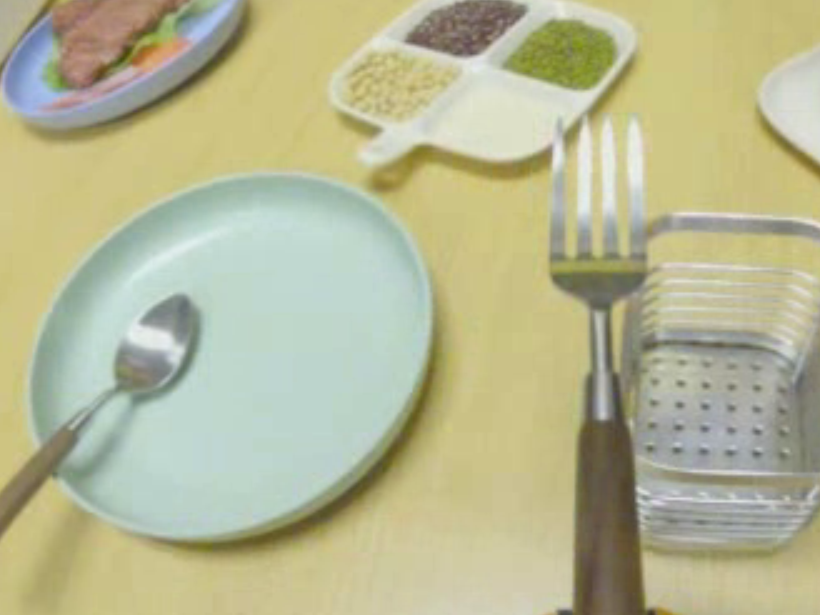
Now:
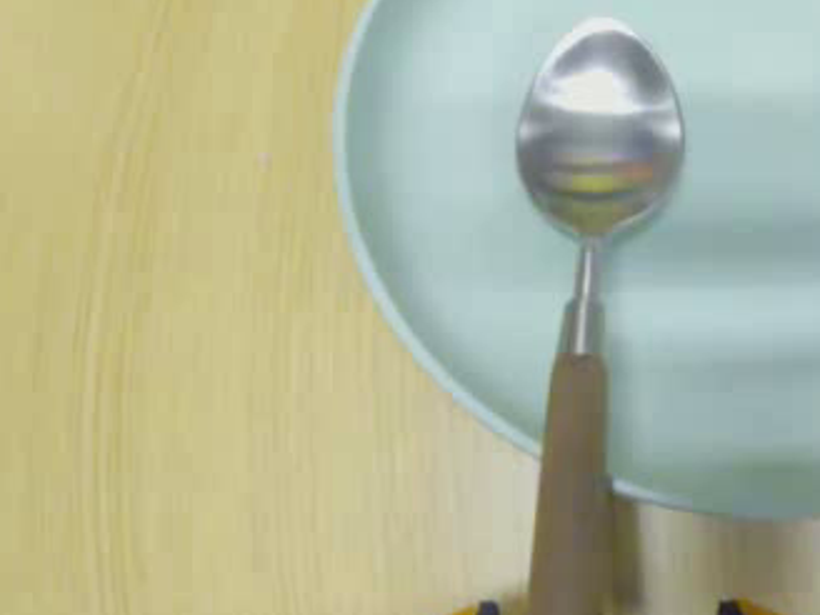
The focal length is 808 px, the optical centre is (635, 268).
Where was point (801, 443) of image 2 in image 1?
[142, 513]
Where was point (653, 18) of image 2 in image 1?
[209, 297]
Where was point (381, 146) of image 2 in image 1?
[64, 329]
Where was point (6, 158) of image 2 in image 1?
out of view
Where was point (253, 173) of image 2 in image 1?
[35, 324]
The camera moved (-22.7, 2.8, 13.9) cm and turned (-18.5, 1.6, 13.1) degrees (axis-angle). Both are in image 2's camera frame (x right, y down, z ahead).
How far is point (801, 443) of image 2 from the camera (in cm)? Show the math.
In image 1: (142, 513)
Lens distortion: too large to triangulate
Depth by eye ≈ 16.1 cm
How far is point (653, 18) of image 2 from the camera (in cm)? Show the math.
In image 1: (209, 297)
Lens distortion: too large to triangulate
Depth by eye ≈ 20.4 cm
